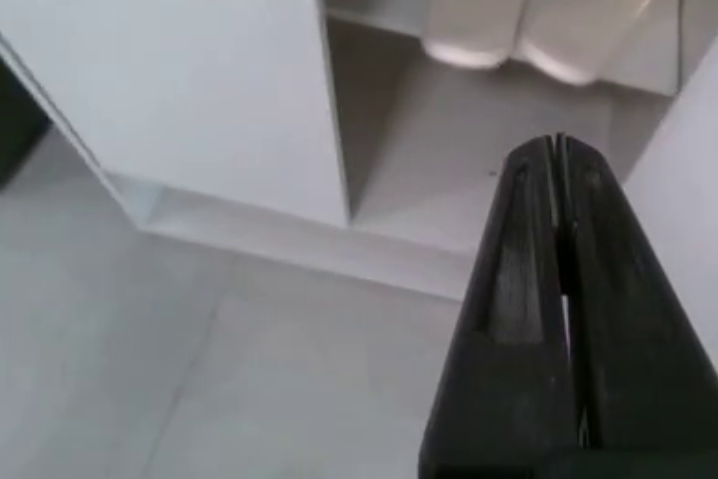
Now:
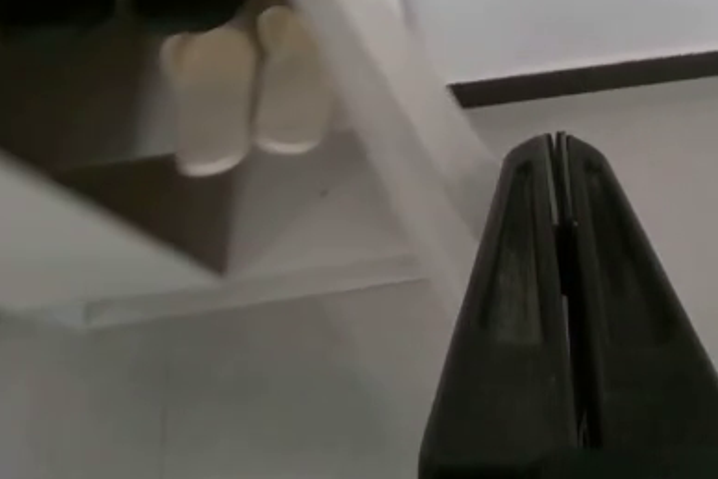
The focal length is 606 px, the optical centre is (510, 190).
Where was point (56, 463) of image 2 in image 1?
[64, 361]
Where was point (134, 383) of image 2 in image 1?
[188, 303]
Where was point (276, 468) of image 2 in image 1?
[314, 465]
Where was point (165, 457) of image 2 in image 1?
[190, 402]
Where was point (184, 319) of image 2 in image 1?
[271, 253]
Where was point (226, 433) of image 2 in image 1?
[271, 400]
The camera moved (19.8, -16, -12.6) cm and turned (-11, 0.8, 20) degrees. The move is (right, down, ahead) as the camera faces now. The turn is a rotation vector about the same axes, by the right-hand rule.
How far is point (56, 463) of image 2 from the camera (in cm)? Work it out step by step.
In image 1: (64, 361)
Lens distortion: small
Corrected for the turn = (64, 361) rotated by (11, -0.8, -20) degrees = (139, 379)
Disparity in y = 379 − 463 = -84 px
Pixels from centre = 379 − 190 = 189 px
Depth = (focal length × move down − pixels from centre × move ahead) / disparity = (606 × (-16) − 189 × (-12.6)) / (-84) = (-9696 − (-2381.4)) / (-84) = -7314.6 / (-84) = 87.1 cm
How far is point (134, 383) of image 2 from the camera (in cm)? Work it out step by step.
In image 1: (188, 303)
Lens distortion: small
Corrected for the turn = (188, 303) rotated by (11, -0.8, -20) degrees = (225, 289)
Disparity in y = 289 − 383 = -94 px
Pixels from centre = 289 − 190 = 99 px
Depth = (focal length × move down − pixels from centre × move ahead) / disparity = (606 × (-16) − 99 × (-12.6)) / (-94) = (-9696 − (-1247.4)) / (-94) = -8448.6 / (-94) = 89.9 cm
